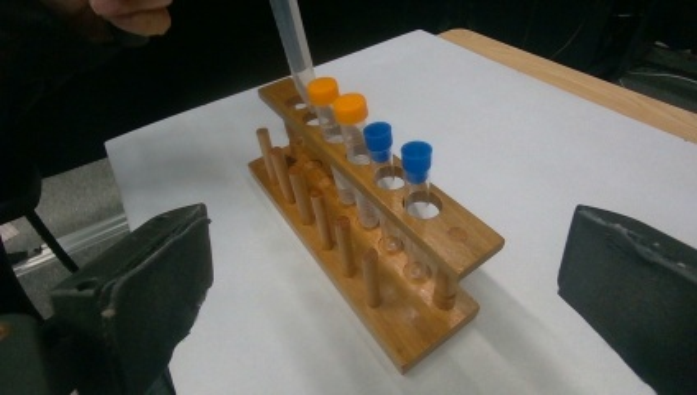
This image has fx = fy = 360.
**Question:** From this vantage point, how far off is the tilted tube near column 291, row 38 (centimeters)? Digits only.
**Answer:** 23.3

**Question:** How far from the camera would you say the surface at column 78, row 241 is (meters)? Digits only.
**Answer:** 1.199

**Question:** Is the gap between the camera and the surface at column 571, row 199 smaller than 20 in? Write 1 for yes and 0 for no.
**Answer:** 1

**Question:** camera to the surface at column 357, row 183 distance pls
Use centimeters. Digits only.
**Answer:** 23.0

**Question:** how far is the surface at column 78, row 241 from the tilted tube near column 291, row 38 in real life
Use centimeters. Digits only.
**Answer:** 132.8

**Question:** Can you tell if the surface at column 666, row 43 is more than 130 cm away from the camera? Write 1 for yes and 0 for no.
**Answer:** 1

